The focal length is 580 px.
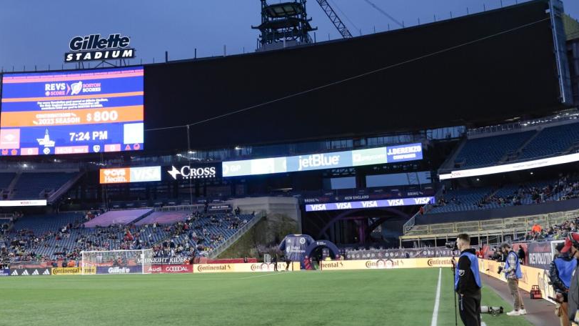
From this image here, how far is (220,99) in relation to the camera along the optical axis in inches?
2716

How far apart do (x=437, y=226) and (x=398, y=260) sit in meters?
11.8

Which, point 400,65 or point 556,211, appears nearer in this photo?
point 556,211

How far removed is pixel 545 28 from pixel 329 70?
22.6m

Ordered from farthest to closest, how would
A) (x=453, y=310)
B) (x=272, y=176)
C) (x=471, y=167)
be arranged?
(x=272, y=176) → (x=471, y=167) → (x=453, y=310)

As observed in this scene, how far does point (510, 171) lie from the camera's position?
2418 inches

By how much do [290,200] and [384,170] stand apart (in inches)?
480

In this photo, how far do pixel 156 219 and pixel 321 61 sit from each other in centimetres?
2747

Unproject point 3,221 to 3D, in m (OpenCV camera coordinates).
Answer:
(-37.56, 7.66, 73.61)

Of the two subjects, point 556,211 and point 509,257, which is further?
point 556,211

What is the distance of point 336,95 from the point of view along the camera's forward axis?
66160mm

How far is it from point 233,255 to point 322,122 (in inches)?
719

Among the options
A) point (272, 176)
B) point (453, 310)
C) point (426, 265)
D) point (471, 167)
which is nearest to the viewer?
point (453, 310)

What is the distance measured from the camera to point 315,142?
6936cm

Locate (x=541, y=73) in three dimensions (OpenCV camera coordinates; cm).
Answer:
(2568, -916, 6039)

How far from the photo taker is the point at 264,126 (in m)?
67.9

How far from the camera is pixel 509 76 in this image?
61.0 meters

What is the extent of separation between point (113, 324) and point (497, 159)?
2148 inches

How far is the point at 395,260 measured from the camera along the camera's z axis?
160 ft

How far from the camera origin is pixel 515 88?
6107 centimetres

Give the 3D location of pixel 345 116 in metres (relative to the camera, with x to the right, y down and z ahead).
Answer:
(6.34, -5.31, 65.66)

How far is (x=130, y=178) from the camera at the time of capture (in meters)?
70.8

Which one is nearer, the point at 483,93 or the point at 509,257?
the point at 509,257
